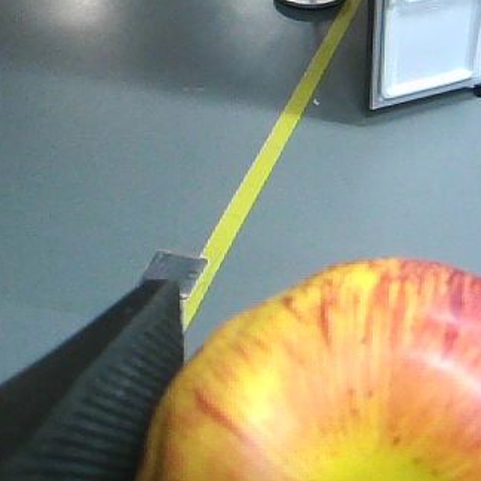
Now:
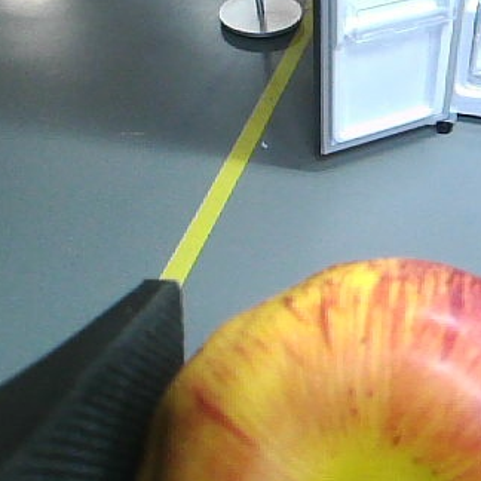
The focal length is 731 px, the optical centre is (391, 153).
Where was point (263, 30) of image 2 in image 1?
[313, 1]
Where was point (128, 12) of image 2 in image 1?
out of view
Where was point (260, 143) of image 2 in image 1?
[312, 100]
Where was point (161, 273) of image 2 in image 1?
[226, 206]
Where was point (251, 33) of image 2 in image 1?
[302, 4]
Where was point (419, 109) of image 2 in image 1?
[460, 71]
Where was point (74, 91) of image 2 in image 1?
[141, 50]
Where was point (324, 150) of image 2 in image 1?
[372, 106]
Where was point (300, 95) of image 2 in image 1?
[348, 60]
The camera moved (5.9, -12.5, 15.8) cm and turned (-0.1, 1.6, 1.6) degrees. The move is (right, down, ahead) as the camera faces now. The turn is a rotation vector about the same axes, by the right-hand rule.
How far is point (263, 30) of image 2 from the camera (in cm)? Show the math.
In image 1: (313, 1)
Lens distortion: small
Without the rotation = (313, 1) rotated by (0.1, -1.6, -1.6) degrees = (288, 2)
Parallax in y = 2 - 30 = -28 px
Pixels from centre = 2 - 153 = -151 px
Depth = (focal length * move down - pixels from centre * move ahead) / parallax = (731 * (-12.5) - (-151) * 15.8) / (-28) = (-9137.5 - (-2385.8)) / (-28) = -6751.7 / (-28) = 241.1 cm
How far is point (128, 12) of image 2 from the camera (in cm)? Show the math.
In image 1: out of view, so can't triangulate
Estimated depth ~ 247.9 cm
